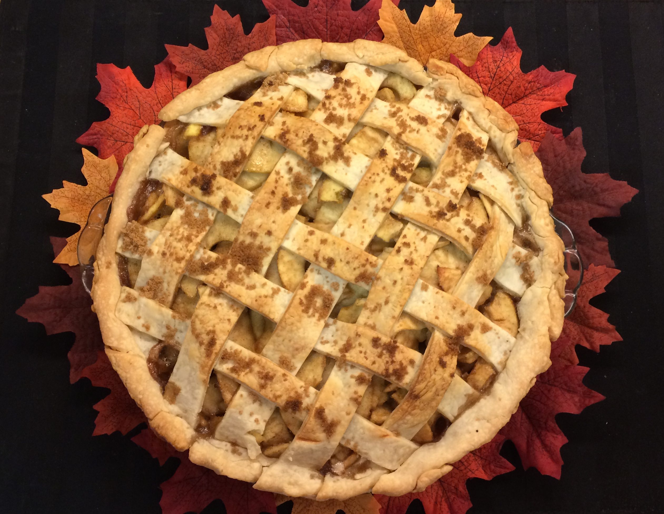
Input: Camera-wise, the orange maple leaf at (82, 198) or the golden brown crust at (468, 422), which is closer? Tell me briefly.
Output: That would be the golden brown crust.
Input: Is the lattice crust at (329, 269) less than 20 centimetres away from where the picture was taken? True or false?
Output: False
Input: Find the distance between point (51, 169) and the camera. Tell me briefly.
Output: Somewhere near 50.4 centimetres.
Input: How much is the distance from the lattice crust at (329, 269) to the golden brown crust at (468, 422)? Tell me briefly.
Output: Estimated: 11.3 centimetres.
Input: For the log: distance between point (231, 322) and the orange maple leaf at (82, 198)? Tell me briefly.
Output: 15.4 centimetres or so.
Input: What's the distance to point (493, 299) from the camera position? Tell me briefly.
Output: I'd estimate 42.7 centimetres.
